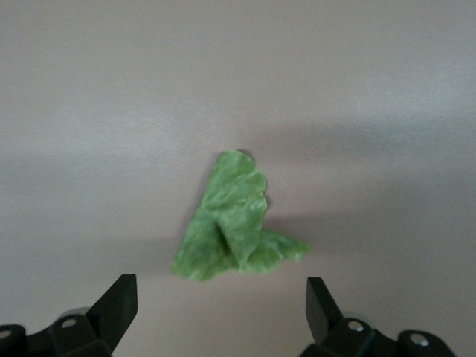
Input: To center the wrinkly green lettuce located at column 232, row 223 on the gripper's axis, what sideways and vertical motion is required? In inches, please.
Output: right 0.1 inches, up 0.9 inches
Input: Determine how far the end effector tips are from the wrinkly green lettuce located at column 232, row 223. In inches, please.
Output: 3.1 inches
